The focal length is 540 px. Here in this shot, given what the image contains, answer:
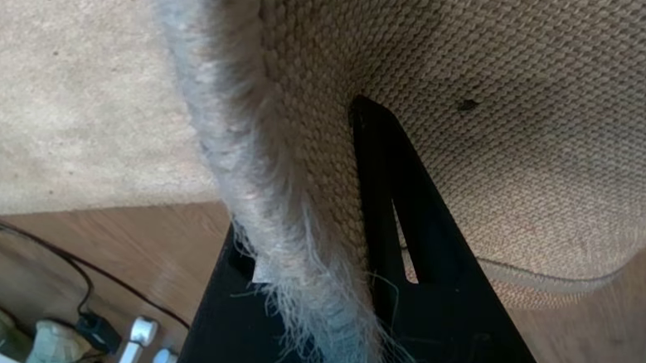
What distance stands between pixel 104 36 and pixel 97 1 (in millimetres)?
33

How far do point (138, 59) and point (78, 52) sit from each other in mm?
55

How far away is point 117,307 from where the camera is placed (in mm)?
893

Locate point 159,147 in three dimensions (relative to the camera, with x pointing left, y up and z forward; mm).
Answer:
(152, 31, 493)

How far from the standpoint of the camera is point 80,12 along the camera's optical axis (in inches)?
14.85

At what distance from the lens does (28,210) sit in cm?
68.4

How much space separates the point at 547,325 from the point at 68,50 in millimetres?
519

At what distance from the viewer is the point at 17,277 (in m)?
0.93

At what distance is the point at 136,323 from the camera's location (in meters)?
0.91

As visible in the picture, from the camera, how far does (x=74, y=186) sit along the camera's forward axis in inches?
23.31

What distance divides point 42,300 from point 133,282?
33.2 centimetres

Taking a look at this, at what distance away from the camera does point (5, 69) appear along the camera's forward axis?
17.70 inches

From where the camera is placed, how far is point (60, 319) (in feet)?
3.47

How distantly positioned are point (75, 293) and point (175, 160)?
545 mm

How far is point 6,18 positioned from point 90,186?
22.9 centimetres

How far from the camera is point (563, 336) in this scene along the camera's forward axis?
0.57m

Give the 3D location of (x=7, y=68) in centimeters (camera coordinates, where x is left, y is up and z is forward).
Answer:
(27.8, 9.9, 44.9)

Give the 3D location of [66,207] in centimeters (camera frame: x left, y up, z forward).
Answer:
(31.6, -3.3, 64.7)
